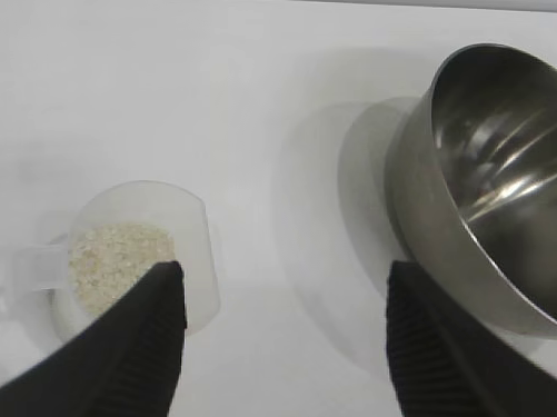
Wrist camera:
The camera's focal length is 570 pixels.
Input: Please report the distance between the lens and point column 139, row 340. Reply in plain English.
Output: The camera sees point column 139, row 340 at a depth of 9.1 cm.
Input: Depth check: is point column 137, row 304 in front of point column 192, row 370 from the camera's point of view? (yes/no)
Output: yes
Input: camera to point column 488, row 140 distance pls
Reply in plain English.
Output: Seen from the camera, point column 488, row 140 lies at a depth of 45.8 cm.
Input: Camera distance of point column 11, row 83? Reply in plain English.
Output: The camera is separated from point column 11, row 83 by 34.1 cm.
